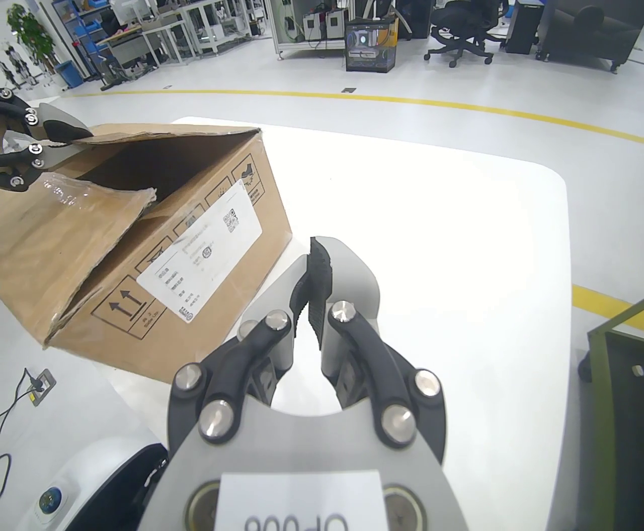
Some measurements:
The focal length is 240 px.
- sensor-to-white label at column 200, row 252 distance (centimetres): 21.0
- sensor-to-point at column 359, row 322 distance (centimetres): 8.3
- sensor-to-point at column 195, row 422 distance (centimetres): 6.0
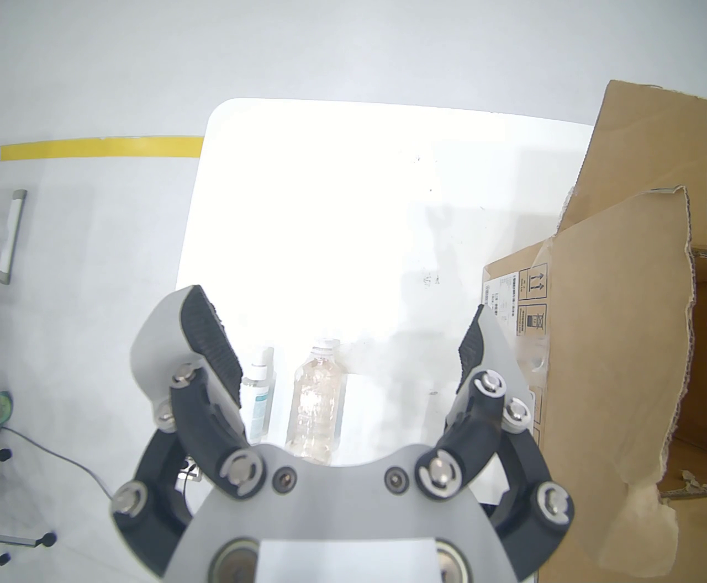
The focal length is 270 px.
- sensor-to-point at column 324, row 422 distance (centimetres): 36.0
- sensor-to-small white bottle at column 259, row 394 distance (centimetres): 38.5
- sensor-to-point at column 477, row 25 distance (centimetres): 105.0
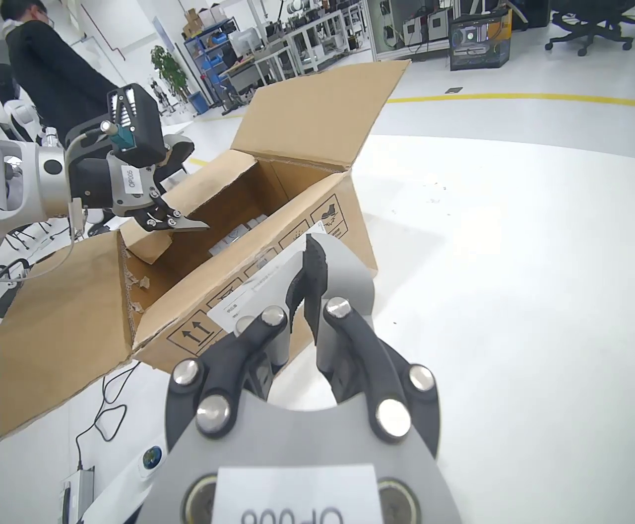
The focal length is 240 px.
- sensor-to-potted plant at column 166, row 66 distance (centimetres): 513.2
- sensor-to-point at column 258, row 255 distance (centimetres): 19.0
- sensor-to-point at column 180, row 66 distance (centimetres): 517.5
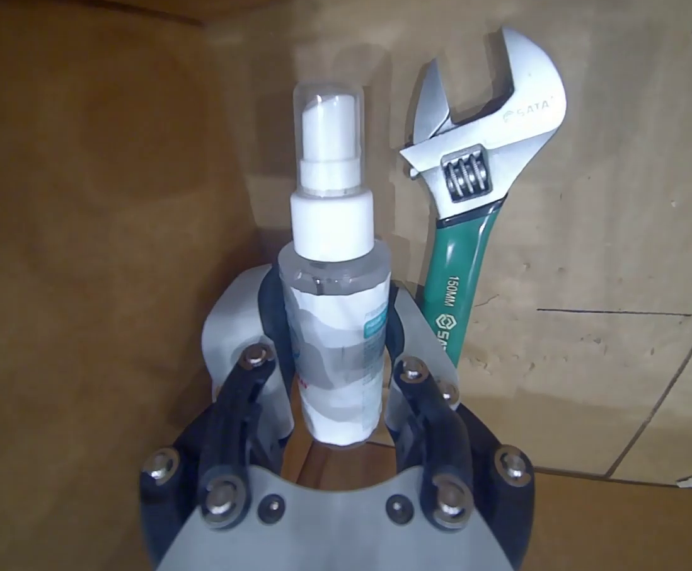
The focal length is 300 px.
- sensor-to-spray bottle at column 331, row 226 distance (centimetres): 9.2
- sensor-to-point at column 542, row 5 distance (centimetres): 7.7
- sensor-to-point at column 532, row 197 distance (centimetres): 10.1
